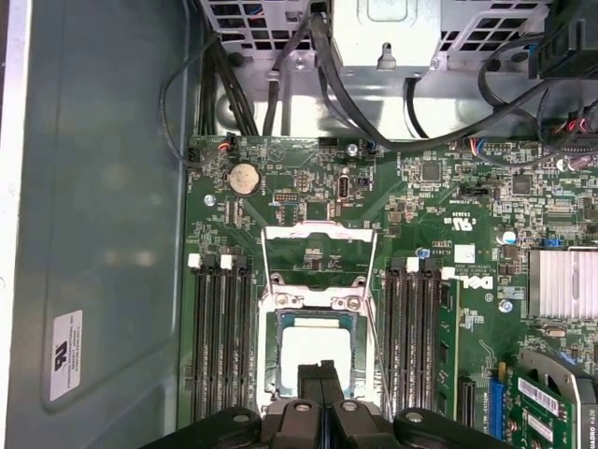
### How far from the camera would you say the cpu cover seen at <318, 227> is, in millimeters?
239mm, roughly.

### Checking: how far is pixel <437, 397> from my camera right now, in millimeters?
228mm or so.

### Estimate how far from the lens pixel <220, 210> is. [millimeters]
About 249mm.

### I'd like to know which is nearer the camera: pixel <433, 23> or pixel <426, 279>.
Pixel <433, 23> sits closer.

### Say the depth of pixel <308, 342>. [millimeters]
Close to 233mm.

